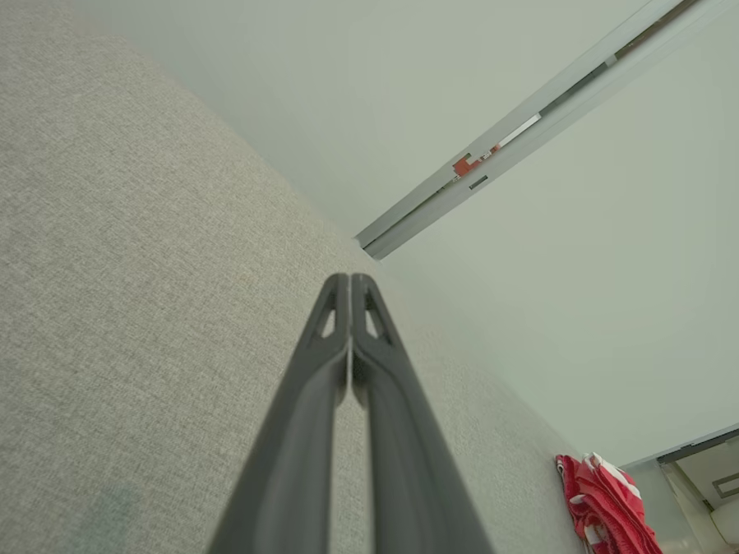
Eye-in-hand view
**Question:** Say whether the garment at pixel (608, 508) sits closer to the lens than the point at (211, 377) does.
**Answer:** no

